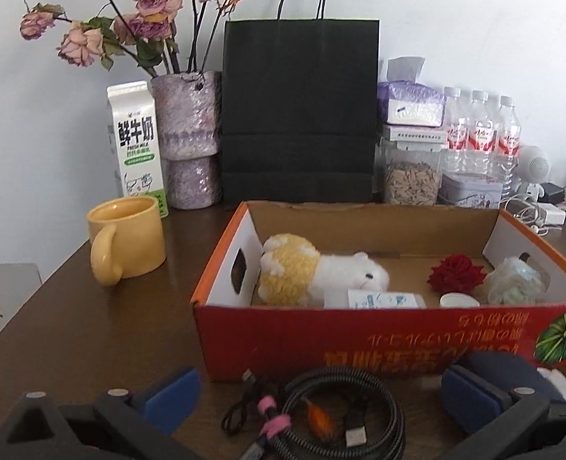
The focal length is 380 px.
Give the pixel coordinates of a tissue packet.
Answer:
(385, 300)

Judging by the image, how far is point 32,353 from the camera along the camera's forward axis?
0.994 ft

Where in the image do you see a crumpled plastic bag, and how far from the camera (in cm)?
[515,282], 30.5 cm

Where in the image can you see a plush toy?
(319, 269)

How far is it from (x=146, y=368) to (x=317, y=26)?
0.546 metres

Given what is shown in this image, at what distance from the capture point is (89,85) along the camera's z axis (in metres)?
0.691

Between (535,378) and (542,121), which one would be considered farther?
(542,121)

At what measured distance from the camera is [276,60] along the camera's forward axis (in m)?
0.580

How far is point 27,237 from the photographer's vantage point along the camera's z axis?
0.821 meters

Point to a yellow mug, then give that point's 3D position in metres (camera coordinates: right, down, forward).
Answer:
(128, 239), at (-0.180, 0.007, 0.418)

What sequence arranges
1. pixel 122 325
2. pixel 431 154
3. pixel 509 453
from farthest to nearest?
pixel 431 154, pixel 122 325, pixel 509 453

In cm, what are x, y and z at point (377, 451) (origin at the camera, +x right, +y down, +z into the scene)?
(5.5, 13.2, 19.5)

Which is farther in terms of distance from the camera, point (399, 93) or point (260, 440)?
point (399, 93)

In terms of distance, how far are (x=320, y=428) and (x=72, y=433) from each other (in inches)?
7.17

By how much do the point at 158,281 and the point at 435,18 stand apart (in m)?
0.675

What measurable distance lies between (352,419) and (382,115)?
0.499 m

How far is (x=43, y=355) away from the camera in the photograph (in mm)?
300

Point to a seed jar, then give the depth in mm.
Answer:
(413, 175), 620 mm

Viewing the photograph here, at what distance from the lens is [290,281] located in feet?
1.085

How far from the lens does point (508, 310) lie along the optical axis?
0.231 metres

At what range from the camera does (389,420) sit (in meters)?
0.229

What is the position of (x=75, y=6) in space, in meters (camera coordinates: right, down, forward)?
(-0.453, -0.489, 0.623)

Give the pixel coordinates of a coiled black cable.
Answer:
[396,425]
